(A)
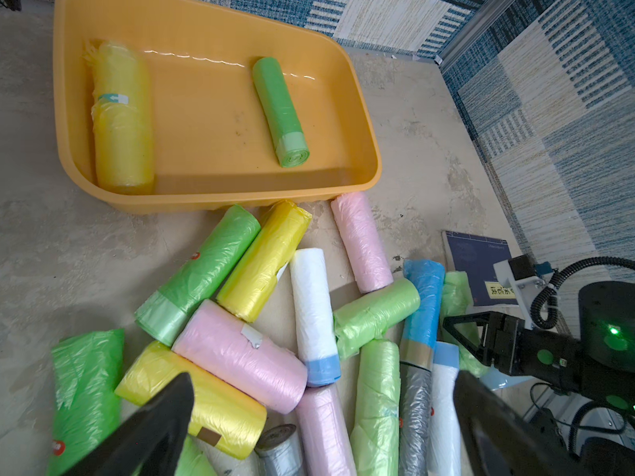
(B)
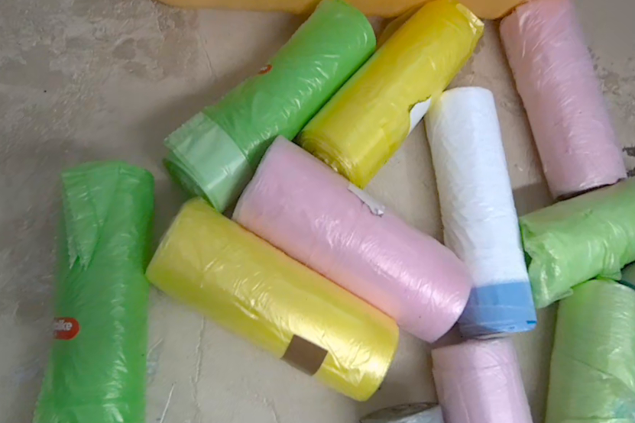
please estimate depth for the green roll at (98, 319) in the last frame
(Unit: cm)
22.6 centimeters

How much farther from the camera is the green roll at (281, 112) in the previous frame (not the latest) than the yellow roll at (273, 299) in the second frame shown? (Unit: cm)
11.1 centimeters

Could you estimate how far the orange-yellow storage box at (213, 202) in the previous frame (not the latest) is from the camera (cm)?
26.4 centimeters

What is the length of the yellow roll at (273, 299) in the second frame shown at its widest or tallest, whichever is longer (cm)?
12.5 centimeters

